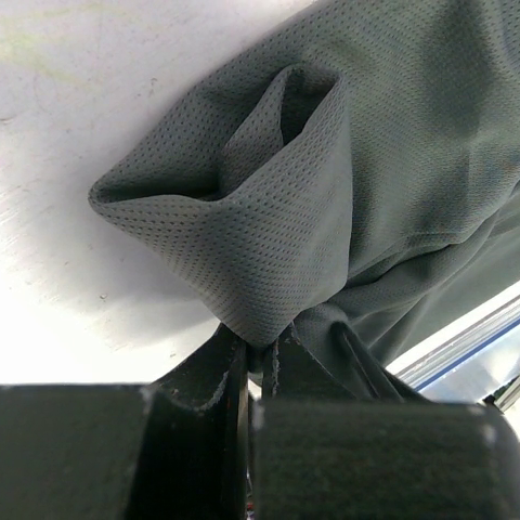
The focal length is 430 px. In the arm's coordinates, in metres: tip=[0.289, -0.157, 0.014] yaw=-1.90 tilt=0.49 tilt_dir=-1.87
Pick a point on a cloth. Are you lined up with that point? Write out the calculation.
Cloth: pixel (380, 167)
Spot straight below the gripper: (255, 298)
Error right in the image ≈ 0.041 m
Error up in the image ≈ 0.047 m
Image right, in the arm's axes = (cos(yaw), sin(yaw)) = (cos(-1.90), sin(-1.90)) = (-0.323, -0.946)
Image up, in the arm's axes = (-sin(yaw), cos(yaw)) = (0.946, -0.323)
Move = error right * image right + error up * image up = 0.041 * (-0.323, -0.946) + 0.047 * (0.946, -0.323) = (0.031, -0.054) m
New position = tip + move = (0.289, -0.157) + (0.031, -0.054) = (0.320, -0.211) m
Distance to move = sqrt(0.031^2 + (-0.054)^2) = 0.062 m
Lined up (within 0.02 m)? 0.062 >= 0.02, so no
